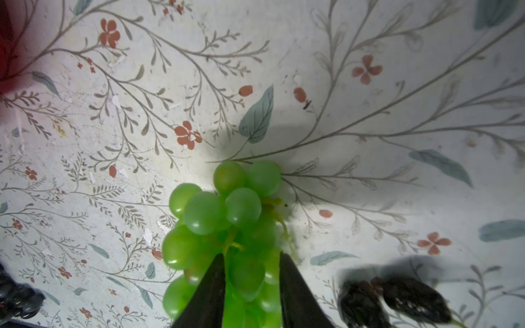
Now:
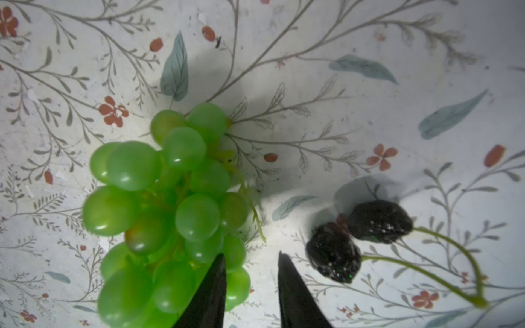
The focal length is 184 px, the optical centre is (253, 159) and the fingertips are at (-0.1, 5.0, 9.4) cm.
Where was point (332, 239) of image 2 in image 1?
[369, 305]
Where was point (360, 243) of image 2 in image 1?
[390, 310]
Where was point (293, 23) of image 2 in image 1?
[386, 108]
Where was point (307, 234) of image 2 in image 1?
[338, 284]
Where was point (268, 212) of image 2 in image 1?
[308, 257]
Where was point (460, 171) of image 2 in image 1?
[507, 276]
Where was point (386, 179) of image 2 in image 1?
[431, 262]
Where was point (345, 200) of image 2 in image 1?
[385, 268]
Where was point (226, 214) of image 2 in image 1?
[270, 266]
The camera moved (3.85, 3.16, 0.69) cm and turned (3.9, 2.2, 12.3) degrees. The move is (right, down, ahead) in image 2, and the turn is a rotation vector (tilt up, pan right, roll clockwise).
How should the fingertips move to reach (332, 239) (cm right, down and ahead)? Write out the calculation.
Same point in image 1: (369, 305)
Lens distortion: small
With the camera's turn undone = (369, 305) rotated by (-3.9, -2.2, -12.3) degrees = (395, 293)
Disparity in x = 395 - 332 = 63 px
Pixels from centre = 395 - 253 = 142 px
Depth = (focal length · move right - pixels from centre · move ahead) / disparity = (184 · 3.85 - 142 · 0.69) / 63 = (708.4 - 97.98) / 63 = 610.42 / 63 = 9.7 cm
Right of the camera ≈ 4.2 cm
Down from the camera ≈ 3.9 cm
Offset = (right, down, depth) - fingertips = (4.2, 3.9, 9.7) - (-0.1, 5.0, 9.4) = (4.3, -1.1, 0.3) cm
Between the fingers? maybe
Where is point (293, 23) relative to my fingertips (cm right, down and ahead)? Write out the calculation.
Same point in image 1: (386, 108)
Lens distortion: small
With the camera's turn undone = (386, 108) rotated by (-3.9, -2.2, -12.3) degrees = (361, 97)
Disparity in y = 97 - 23 = 74 px
Pixels from centre = 97 - 159 = -62 px
Depth = (focal length · move down - pixels from centre · move ahead) / disparity = (184 · 3.16 - (-62) · 0.69) / 74 = (581.44 - (-42.78)) / 74 = 624.22 / 74 = 8.4 cm
Right of the camera ≈ 1.8 cm
Down from the camera ≈ -5.9 cm
Offset = (right, down, depth) - fingertips = (1.8, -5.9, 8.4) - (-0.1, 5.0, 9.4) = (1.9, -10.9, -1.0) cm
Between the fingers? no
